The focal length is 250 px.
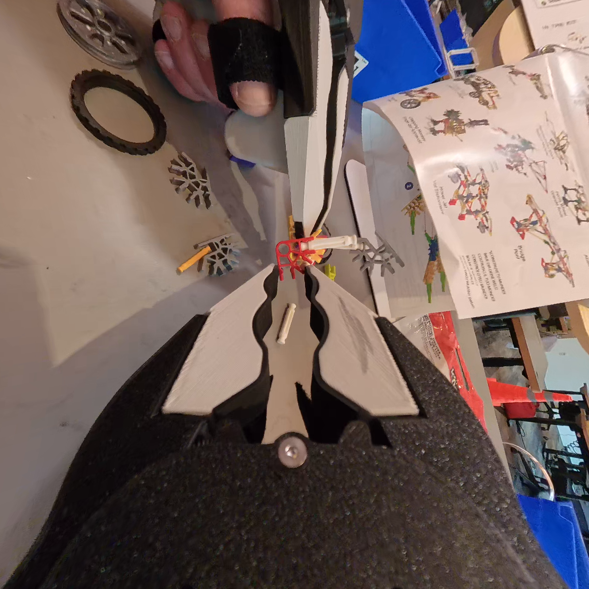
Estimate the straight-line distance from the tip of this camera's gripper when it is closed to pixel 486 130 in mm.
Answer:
155

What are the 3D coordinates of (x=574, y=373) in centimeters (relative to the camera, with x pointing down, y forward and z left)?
(133.2, 416.7, -472.6)

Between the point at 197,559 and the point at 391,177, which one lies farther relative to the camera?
the point at 391,177

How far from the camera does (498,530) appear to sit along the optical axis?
44 mm

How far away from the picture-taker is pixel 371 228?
0.315 meters

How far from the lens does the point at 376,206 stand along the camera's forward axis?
0.227 m

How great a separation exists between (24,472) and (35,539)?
0.024 metres

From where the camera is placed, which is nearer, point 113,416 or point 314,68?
point 113,416

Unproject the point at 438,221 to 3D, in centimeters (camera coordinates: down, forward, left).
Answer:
(-4.1, 14.0, -8.2)

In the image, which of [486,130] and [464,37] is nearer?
[486,130]

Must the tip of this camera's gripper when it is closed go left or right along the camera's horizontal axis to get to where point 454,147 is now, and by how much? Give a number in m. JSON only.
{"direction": "right", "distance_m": 0.099}

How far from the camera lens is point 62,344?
0.353 feet

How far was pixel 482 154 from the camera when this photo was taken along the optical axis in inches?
6.13

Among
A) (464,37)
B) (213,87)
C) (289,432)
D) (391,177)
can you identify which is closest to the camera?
(213,87)

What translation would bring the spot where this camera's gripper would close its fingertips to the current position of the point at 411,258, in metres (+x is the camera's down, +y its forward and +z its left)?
(-0.017, 0.063, -0.102)

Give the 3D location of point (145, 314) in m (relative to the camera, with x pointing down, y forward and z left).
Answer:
(0.011, 0.131, 0.079)

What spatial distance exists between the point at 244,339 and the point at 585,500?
161.50 inches

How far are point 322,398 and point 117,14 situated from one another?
24.3 cm

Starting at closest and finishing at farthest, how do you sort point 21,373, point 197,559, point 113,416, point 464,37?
point 197,559 < point 113,416 < point 21,373 < point 464,37

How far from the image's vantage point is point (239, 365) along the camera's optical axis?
75 millimetres

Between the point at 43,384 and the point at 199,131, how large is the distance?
0.578ft

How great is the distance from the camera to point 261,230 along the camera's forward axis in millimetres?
197

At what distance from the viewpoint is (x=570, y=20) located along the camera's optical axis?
217 mm

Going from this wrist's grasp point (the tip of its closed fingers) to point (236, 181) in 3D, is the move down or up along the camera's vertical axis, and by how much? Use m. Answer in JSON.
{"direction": "up", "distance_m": 0.073}

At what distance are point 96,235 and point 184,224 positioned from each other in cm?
4.6

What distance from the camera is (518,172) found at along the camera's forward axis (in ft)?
0.516

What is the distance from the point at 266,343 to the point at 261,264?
6.0 cm
